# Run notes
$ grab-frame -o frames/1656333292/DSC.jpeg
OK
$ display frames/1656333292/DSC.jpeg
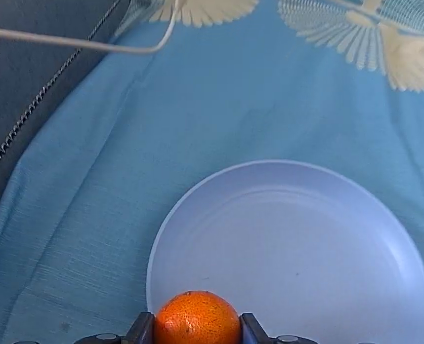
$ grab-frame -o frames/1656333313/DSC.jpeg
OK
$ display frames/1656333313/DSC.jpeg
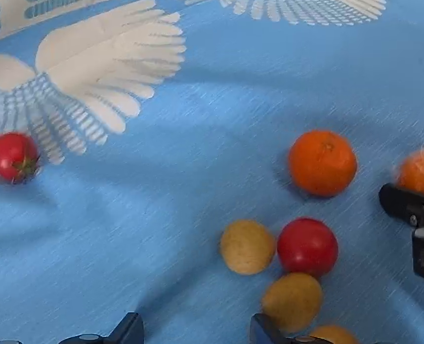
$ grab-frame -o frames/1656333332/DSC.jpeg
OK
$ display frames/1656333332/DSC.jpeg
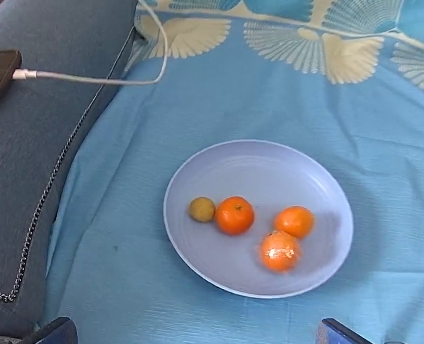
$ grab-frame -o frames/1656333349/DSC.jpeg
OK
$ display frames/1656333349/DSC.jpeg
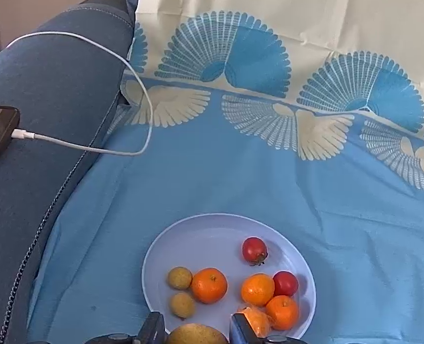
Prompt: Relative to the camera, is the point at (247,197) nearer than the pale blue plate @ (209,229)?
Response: no

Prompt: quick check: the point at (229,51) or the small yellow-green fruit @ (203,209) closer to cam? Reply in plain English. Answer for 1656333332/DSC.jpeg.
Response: The small yellow-green fruit @ (203,209) is closer to the camera.

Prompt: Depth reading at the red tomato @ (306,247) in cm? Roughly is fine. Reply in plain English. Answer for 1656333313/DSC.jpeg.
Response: The camera is 16cm from the red tomato @ (306,247).

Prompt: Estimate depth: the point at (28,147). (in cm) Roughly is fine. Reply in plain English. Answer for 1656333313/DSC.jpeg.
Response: The camera is 20cm from the point at (28,147).

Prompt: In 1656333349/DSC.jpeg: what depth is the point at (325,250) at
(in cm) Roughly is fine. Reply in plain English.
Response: It's 48cm away.

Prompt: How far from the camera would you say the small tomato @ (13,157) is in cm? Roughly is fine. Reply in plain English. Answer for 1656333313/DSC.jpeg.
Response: I'd say 19cm.

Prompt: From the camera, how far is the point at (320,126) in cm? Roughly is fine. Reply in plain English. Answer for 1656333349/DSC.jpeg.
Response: Estimated at 69cm.

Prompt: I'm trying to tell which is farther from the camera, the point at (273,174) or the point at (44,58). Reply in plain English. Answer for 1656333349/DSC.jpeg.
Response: The point at (273,174) lies farther out.

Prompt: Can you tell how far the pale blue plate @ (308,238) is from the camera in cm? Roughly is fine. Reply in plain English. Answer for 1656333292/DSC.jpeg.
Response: The depth is 26cm.

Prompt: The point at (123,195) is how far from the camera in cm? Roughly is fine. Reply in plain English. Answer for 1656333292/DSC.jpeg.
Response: I'd estimate 27cm.

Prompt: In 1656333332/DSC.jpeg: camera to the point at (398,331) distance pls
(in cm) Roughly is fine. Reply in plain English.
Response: 31cm, roughly.

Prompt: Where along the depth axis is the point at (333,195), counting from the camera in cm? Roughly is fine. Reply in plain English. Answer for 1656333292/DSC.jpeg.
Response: Close to 27cm.

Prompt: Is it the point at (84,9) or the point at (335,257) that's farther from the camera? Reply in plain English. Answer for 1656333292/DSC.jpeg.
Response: The point at (84,9) is the farther one.

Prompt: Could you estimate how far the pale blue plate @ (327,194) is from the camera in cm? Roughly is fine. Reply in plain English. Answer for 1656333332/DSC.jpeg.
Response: Around 40cm.

